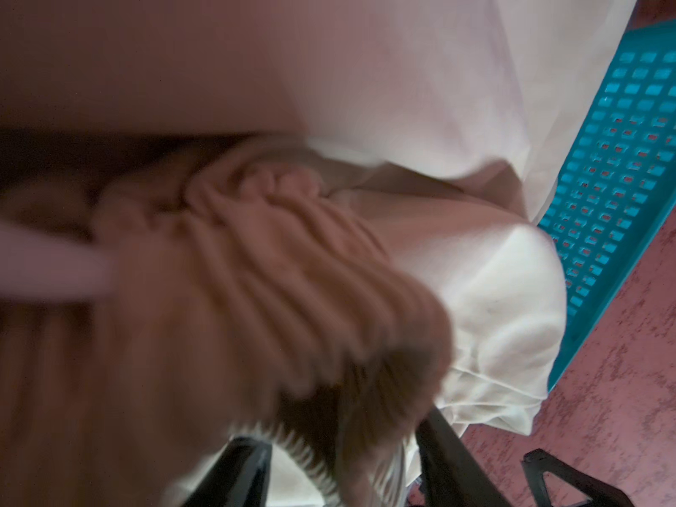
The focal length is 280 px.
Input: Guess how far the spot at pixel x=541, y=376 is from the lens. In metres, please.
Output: around 0.143 m
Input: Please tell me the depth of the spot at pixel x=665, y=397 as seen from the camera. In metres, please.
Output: around 0.448 m
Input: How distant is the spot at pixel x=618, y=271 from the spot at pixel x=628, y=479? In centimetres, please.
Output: around 49.7 cm
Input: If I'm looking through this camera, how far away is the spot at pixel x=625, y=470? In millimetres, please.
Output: around 478 mm
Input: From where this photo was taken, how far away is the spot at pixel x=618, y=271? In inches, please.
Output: around 9.3 in
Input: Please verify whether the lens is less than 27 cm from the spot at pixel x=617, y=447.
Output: no
